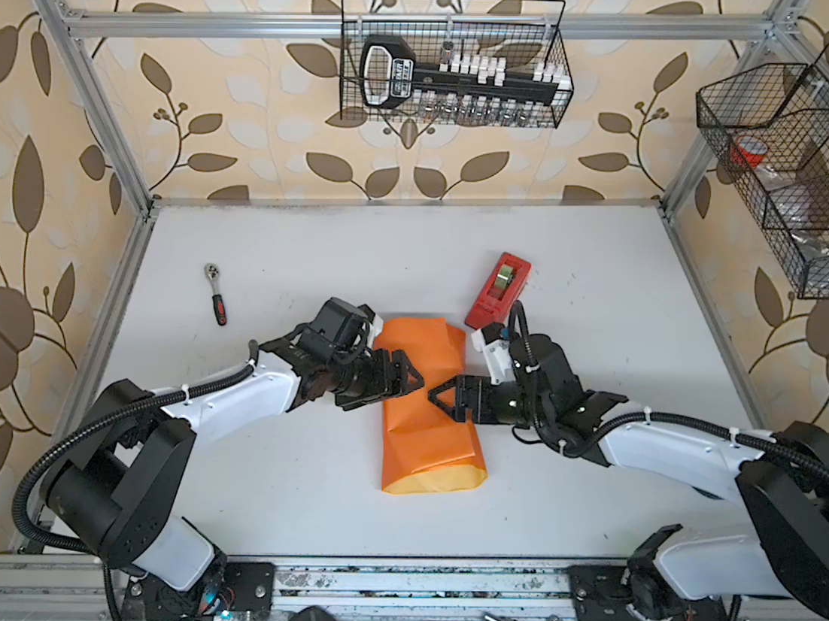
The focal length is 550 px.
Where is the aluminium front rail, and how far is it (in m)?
(342, 609), 0.743 m
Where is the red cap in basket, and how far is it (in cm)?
(749, 154), 81.9 cm
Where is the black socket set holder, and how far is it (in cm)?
(390, 77), 85.7 cm
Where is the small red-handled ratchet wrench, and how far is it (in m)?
(211, 271), 1.097 m
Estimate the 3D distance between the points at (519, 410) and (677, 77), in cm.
70.9
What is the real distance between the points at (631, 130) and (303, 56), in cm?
66.6
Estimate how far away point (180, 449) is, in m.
0.450
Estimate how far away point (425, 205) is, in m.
1.247
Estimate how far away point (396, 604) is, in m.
0.750
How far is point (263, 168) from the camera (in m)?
1.191
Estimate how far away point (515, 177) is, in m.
1.206
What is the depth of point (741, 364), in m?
1.030
